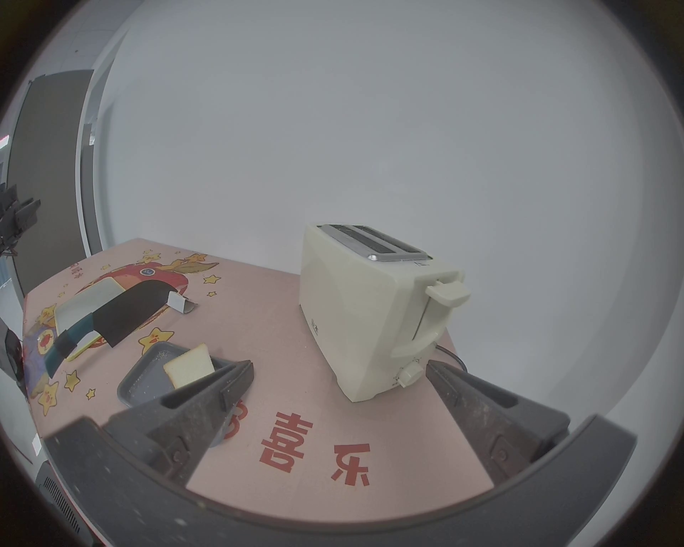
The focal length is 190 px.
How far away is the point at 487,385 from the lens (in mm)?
59

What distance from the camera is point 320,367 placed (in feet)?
0.758

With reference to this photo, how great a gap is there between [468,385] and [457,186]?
38.0 cm

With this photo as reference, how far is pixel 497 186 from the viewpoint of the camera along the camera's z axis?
0.292 metres

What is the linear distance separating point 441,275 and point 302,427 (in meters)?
0.206

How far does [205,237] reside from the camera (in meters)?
0.484

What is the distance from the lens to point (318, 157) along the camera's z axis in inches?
13.72

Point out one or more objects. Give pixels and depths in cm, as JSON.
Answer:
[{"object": "toaster", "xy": [371, 305], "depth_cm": 15.0}, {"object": "bread", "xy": [191, 365], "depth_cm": 17.2}]

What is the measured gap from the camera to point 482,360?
436 mm

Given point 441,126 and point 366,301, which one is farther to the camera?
point 441,126

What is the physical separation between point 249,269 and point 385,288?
1.489ft

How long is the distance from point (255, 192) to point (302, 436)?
47.3 centimetres

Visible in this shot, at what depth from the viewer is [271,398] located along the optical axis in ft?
0.594

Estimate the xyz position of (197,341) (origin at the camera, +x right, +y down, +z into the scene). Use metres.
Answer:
(-0.225, 0.106, 0.234)

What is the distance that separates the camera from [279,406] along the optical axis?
17.4 centimetres

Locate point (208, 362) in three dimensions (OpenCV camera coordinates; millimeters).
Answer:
(-164, 111, 185)

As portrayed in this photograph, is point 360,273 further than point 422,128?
No

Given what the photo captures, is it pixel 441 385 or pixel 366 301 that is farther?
pixel 366 301
